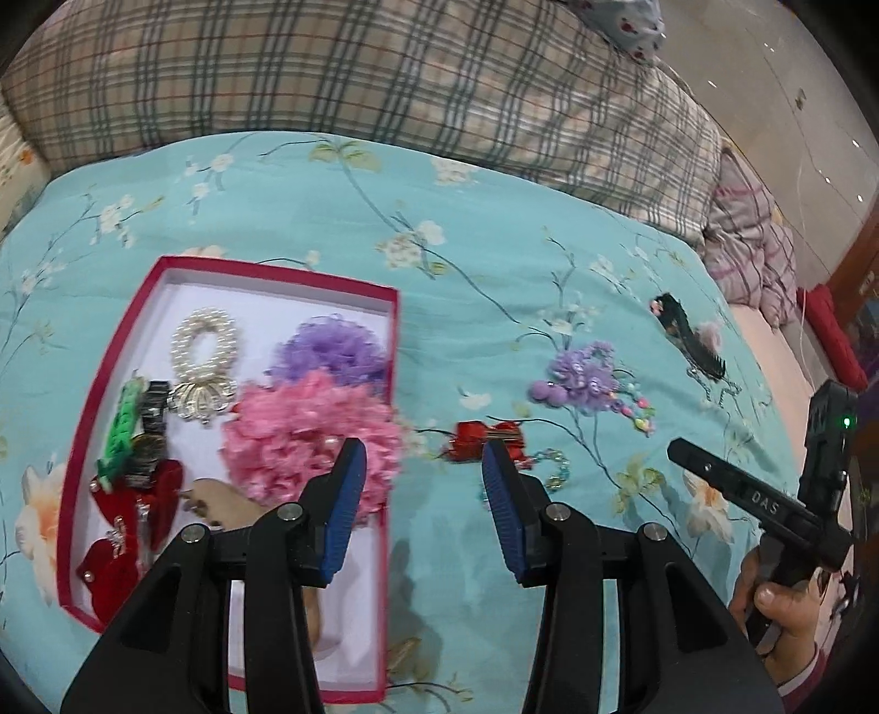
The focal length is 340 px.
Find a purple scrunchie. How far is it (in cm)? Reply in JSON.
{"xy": [329, 351], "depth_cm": 20.9}
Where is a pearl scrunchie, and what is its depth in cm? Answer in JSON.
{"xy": [204, 341], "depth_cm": 21.5}
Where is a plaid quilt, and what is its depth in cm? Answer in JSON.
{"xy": [384, 76], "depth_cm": 27.9}
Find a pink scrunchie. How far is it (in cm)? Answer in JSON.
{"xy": [308, 439], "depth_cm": 15.7}
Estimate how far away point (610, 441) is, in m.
0.26
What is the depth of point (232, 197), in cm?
26.3
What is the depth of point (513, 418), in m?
0.26
